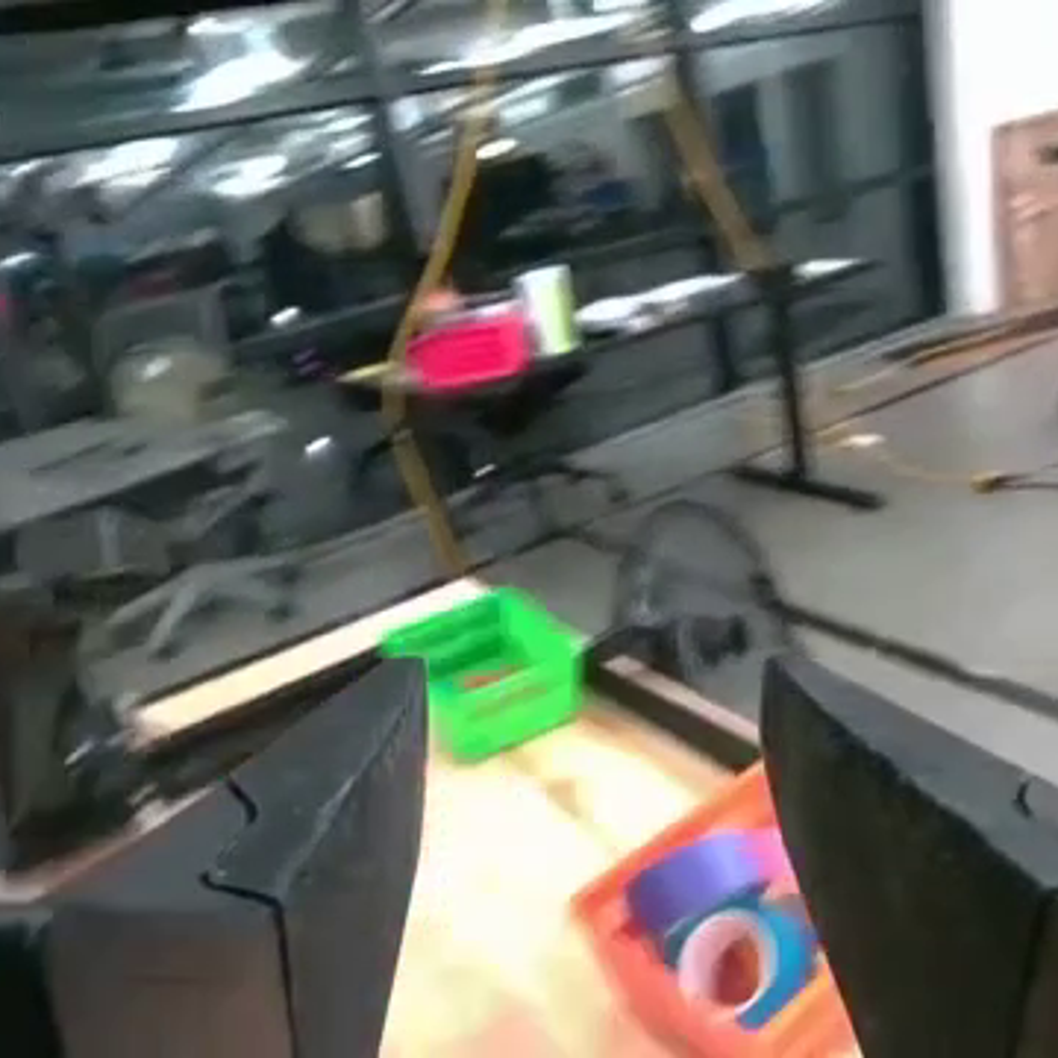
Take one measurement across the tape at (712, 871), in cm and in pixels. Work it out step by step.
Real size ≈ 5.9 cm
Edges: (638, 921), (754, 846)
Size in the image = √((754 − 638)² + (921 − 846)²) = 138 px
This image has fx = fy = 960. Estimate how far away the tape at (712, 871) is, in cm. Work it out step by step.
Depth = focal length × real size ÷ size in the image = 960 × 5.9 ÷ 138 = 41.0 cm
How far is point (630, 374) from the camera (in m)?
4.705
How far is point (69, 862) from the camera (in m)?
0.640
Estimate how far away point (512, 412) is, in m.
3.818
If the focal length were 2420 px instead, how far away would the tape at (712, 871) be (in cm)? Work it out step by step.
Depth = focal length × real size ÷ size in the image = 2420 × 5.9 ÷ 138 = 103.5 cm
